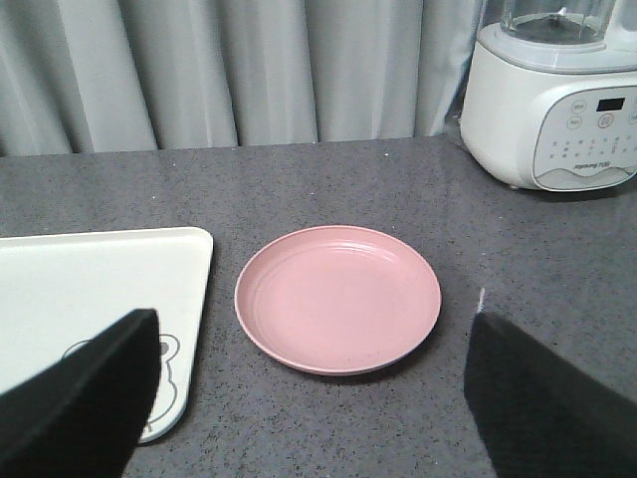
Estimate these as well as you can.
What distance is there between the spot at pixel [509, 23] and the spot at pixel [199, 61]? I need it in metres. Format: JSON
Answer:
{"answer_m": 0.423}
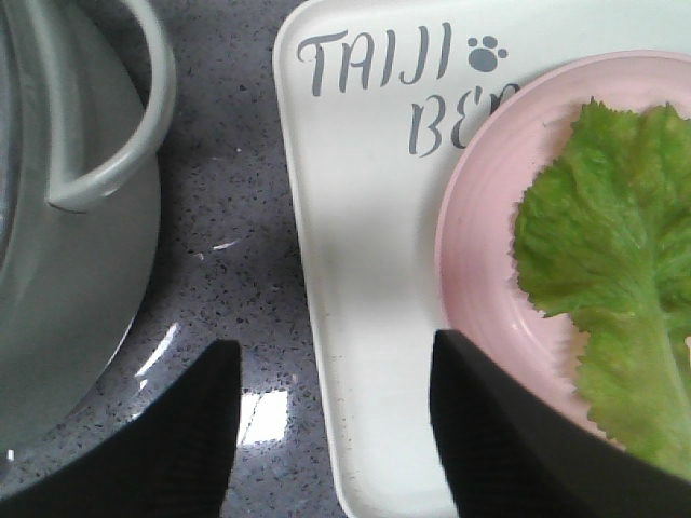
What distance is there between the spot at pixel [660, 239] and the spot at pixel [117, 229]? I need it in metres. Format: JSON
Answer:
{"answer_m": 0.238}
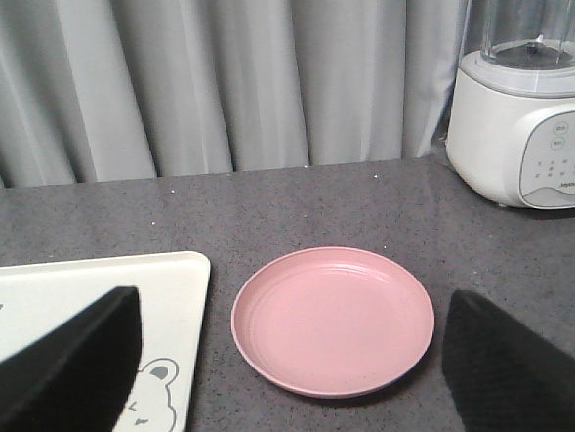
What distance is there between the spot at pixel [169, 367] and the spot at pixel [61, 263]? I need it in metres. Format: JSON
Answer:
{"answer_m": 0.230}
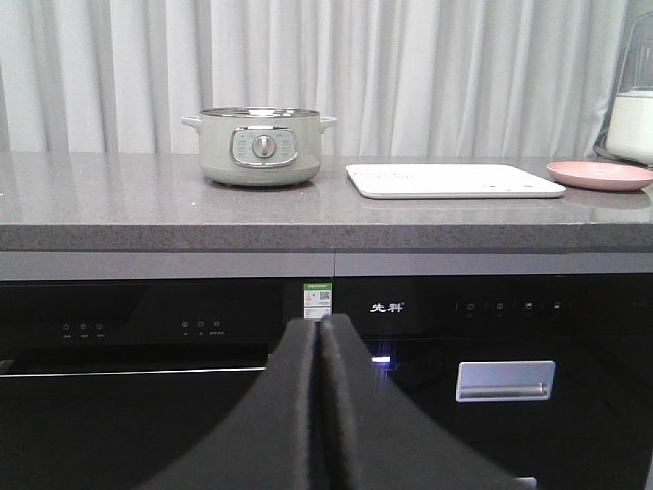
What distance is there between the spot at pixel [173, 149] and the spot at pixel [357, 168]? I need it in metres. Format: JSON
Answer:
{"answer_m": 0.521}
